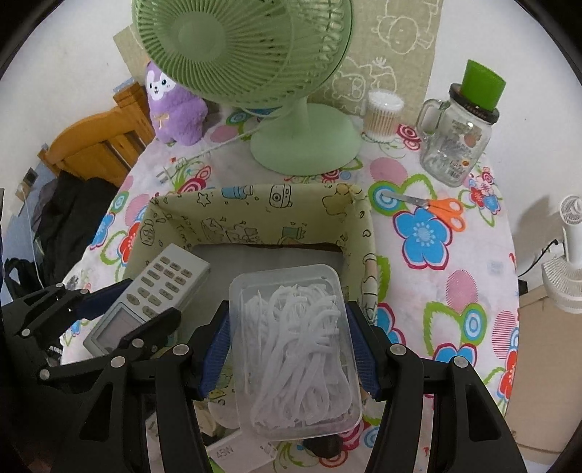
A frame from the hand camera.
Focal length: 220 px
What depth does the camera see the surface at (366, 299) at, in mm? 127 millimeters
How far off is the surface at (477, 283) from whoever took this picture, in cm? 20.3 centimeters
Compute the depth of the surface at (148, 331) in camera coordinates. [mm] 110 millimeters
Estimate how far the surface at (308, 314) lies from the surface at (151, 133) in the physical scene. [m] 0.553 meters
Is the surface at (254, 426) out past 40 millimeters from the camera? Yes
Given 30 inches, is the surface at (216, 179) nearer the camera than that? Yes
